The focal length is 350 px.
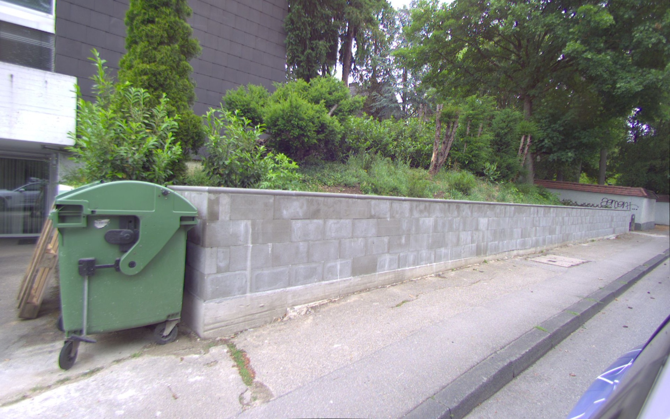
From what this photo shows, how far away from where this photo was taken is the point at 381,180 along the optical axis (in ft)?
25.2

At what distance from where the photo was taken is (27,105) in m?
6.49

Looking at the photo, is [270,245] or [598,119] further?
[598,119]

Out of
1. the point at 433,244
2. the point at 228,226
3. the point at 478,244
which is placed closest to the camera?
the point at 228,226

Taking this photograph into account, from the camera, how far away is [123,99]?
442 cm

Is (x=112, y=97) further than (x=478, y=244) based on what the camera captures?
No

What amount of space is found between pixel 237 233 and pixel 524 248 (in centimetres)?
746

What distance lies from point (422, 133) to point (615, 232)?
1007 cm

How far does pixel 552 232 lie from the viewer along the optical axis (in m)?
9.64

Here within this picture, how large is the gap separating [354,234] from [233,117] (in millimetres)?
2817

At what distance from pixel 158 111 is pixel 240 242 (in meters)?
2.31

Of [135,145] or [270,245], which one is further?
[135,145]

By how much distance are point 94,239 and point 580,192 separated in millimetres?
24222

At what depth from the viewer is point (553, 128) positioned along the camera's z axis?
1711 centimetres

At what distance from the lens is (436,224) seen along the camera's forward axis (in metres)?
5.86

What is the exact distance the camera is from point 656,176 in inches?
755

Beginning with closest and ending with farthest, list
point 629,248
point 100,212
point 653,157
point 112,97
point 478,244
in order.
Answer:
point 100,212 < point 112,97 < point 478,244 < point 629,248 < point 653,157

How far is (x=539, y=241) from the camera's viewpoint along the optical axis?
905 cm

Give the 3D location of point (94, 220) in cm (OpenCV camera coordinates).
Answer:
(-186, 12, 272)

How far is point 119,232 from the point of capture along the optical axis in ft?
9.11

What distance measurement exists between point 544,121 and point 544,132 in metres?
0.52

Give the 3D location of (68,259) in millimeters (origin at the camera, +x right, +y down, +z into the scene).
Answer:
(-2008, 401, 2656)

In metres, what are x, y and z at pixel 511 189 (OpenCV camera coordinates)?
(6.72, -0.58, 12.84)
